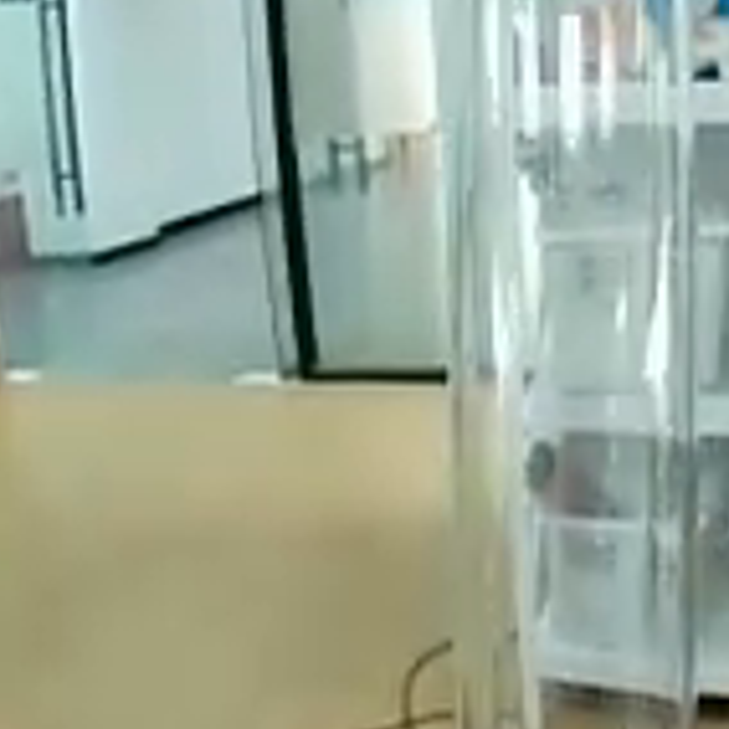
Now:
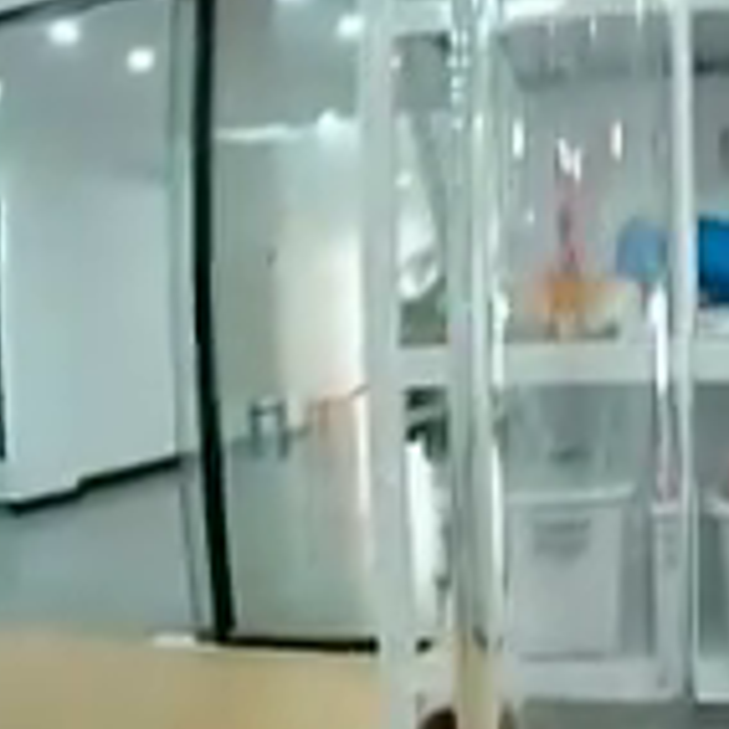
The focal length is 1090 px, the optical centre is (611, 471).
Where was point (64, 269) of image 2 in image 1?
[135, 22]
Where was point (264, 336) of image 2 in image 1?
[339, 74]
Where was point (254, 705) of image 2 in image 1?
[337, 442]
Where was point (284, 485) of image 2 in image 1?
[364, 219]
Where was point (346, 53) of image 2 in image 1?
out of view
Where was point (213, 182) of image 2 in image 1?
out of view
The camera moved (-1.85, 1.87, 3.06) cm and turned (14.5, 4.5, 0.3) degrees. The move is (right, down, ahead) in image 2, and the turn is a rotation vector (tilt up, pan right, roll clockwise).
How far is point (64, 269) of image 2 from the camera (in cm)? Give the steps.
Match in image 1: (135, 22)
Lens distortion: too large to triangulate
Depth by eye ≈ 366.7 cm
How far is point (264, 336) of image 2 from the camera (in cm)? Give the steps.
Match in image 1: (339, 74)
Lens distortion: too large to triangulate
Depth by eye ≈ 341.1 cm
